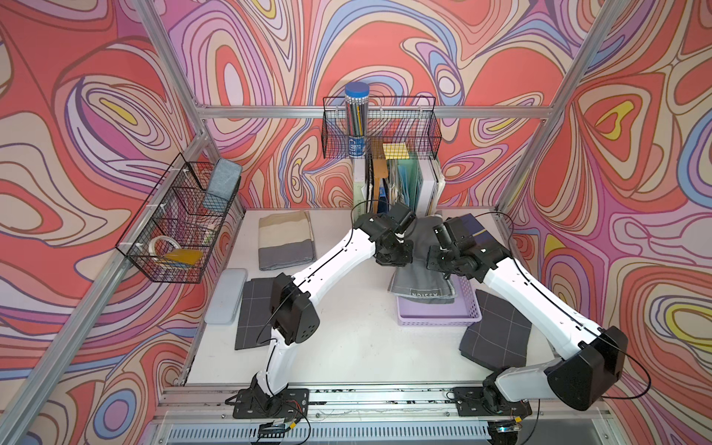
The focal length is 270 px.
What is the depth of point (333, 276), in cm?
52.1
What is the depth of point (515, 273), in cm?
50.5
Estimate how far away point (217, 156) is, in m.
1.02
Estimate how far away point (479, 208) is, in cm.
125.8
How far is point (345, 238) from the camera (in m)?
0.57
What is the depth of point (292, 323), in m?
0.50
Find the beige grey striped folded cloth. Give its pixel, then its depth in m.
(286, 240), 1.109 m
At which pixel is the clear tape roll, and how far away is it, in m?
(177, 244), 0.747 m
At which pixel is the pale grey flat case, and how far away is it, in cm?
(230, 286), 95.7 cm
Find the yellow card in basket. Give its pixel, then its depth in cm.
(186, 256), 68.3 cm
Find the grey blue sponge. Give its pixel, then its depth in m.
(226, 174), 0.825 m
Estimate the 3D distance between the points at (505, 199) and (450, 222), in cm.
77.9
